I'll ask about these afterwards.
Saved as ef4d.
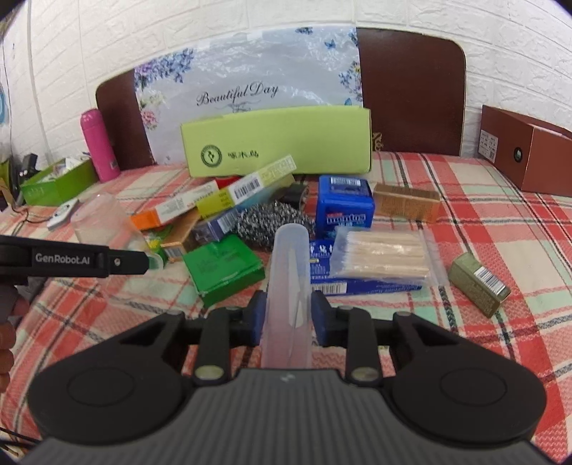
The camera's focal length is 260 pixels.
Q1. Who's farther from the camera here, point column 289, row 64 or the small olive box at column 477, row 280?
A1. point column 289, row 64

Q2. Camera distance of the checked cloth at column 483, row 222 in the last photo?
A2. 26.6 cm

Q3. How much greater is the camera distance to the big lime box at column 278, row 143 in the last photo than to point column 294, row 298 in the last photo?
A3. 22.0 cm

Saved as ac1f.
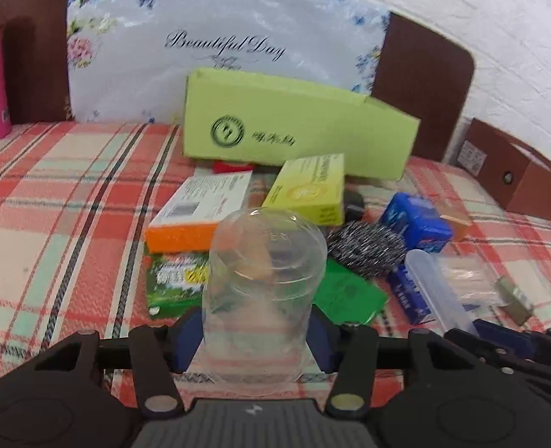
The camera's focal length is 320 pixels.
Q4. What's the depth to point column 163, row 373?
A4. 6.9 cm

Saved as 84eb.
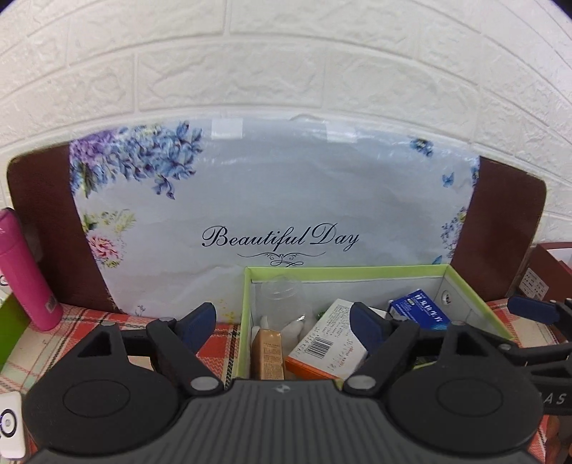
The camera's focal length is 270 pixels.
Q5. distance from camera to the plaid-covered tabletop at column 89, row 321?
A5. 30.9 cm

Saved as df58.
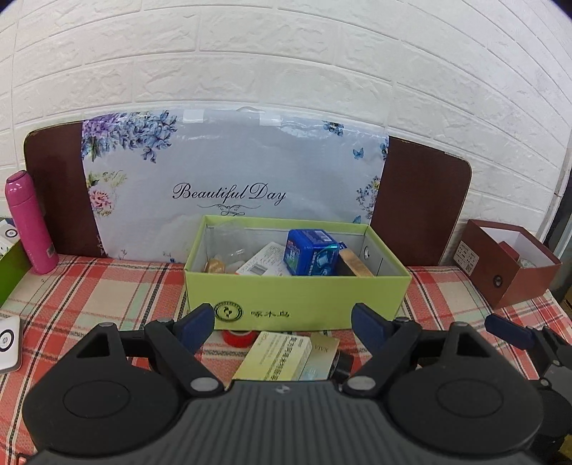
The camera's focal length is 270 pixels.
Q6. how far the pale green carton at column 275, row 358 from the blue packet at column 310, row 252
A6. 13.6 cm

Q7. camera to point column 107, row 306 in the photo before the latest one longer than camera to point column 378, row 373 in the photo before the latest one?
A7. yes

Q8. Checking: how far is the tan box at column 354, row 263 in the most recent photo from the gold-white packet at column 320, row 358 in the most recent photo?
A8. 13.6 cm

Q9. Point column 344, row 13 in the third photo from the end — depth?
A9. 39.0 cm

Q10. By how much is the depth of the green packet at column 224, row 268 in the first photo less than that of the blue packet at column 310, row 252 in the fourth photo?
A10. 10.9 cm

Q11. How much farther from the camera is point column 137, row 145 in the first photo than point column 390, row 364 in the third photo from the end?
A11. 47.4 cm

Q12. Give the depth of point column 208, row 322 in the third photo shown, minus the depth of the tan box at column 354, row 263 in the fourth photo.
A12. -22.7 cm

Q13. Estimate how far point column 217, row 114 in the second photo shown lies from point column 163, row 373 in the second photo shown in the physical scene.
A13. 28.6 cm

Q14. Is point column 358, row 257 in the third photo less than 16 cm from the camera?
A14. no

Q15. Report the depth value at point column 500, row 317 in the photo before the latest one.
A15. 32.6 cm

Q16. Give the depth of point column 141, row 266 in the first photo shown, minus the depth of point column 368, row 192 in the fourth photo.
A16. -25.4 cm

